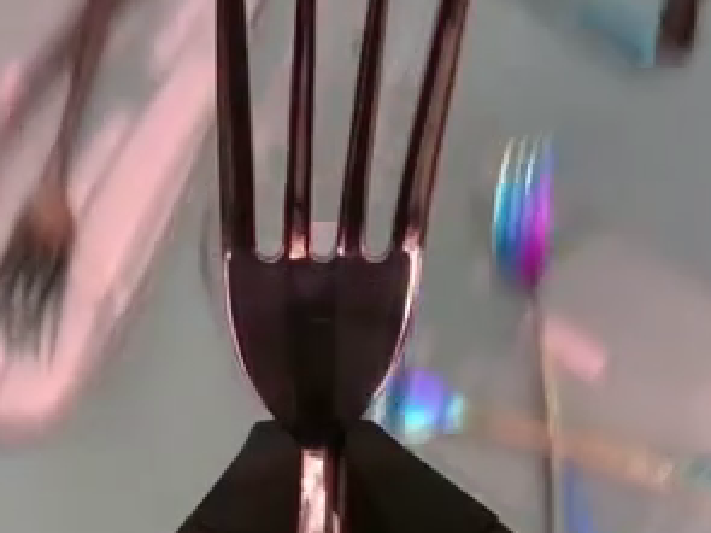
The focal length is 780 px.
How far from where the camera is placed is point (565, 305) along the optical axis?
0.356 m

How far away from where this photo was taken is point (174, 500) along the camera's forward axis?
295 millimetres

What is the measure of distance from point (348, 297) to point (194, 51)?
0.912 ft

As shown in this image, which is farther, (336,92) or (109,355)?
(336,92)

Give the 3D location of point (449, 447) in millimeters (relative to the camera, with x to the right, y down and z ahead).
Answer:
(37, 75, 326)

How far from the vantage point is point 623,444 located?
1.123 feet

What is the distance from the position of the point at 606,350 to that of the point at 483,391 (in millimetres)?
59

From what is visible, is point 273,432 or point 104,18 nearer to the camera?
point 273,432

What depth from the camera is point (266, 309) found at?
10.2 centimetres

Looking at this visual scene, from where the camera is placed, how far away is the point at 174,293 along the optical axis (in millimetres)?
319

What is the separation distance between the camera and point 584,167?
378 mm

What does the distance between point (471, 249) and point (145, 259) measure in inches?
5.56

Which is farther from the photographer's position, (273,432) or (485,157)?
(485,157)

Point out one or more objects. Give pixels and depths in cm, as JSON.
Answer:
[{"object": "orange-handled fork", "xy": [324, 321], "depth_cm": 10.2}]

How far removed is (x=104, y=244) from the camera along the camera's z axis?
0.317m

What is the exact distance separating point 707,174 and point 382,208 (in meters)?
0.156

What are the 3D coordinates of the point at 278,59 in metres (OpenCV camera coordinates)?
(-0.036, -0.094, 0.360)

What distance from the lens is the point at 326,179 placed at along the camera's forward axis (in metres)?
0.350
